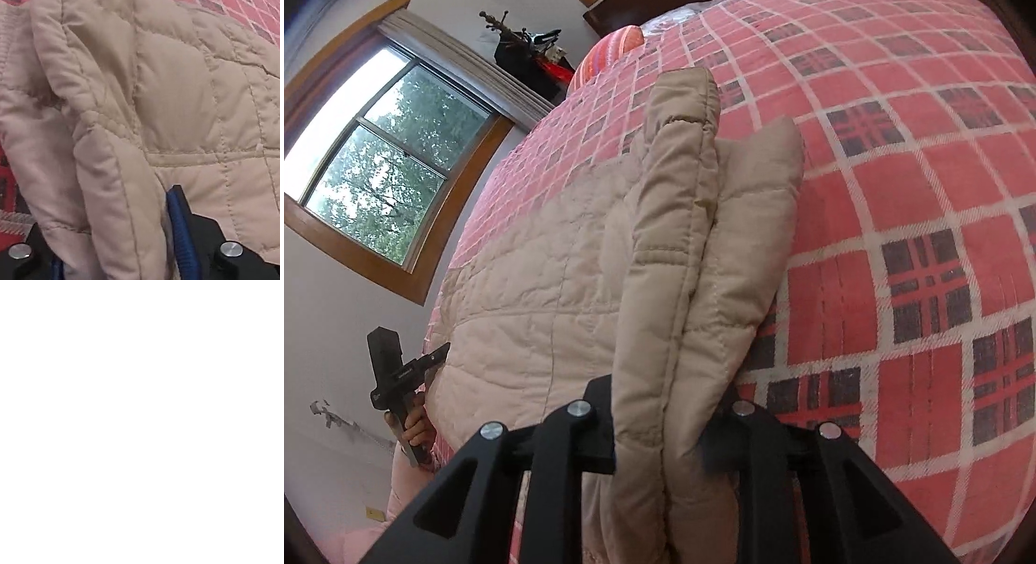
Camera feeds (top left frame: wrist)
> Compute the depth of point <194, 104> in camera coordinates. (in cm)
14.4 centimeters from the camera.
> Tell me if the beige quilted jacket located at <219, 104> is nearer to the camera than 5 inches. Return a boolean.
False
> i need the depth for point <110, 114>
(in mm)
98 millimeters from the camera.
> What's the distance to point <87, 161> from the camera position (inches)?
3.5 inches, roughly.
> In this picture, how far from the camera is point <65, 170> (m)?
Maybe 0.093 meters.
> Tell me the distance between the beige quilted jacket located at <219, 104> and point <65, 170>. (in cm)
~9.4 centimeters
